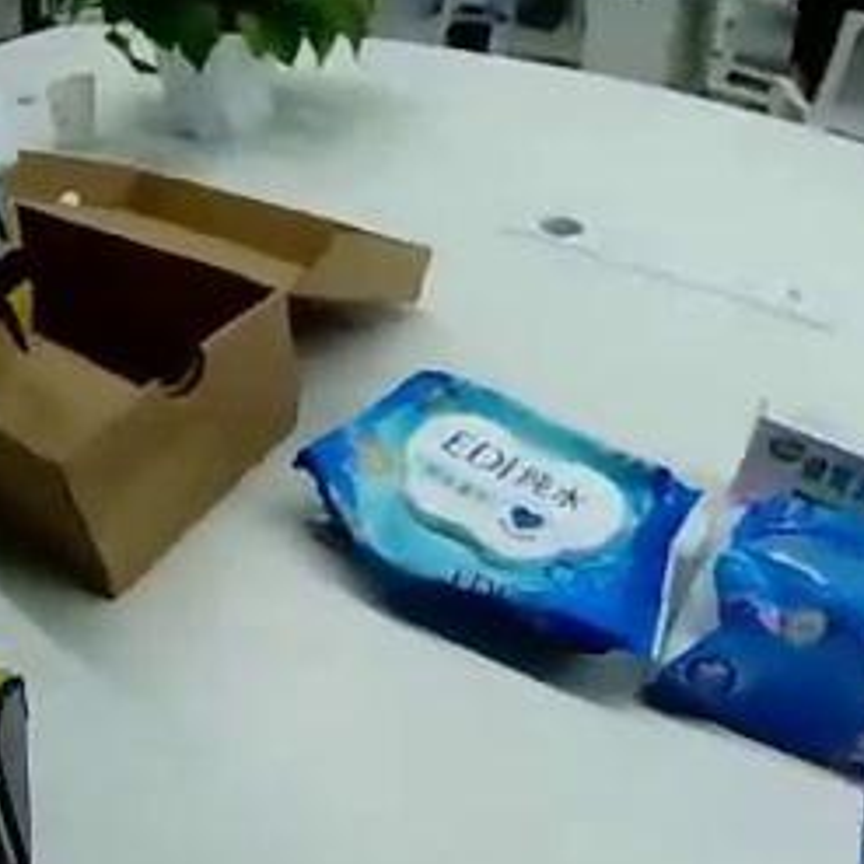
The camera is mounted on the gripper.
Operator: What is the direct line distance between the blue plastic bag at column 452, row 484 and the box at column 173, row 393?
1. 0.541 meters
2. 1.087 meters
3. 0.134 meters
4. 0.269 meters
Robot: 3
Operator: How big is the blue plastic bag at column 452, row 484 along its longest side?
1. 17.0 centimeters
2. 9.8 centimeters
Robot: 1
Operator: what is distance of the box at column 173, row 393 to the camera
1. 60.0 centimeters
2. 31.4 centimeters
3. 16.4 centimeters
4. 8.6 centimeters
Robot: 2
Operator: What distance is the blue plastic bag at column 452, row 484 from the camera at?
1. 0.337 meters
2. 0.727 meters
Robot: 1
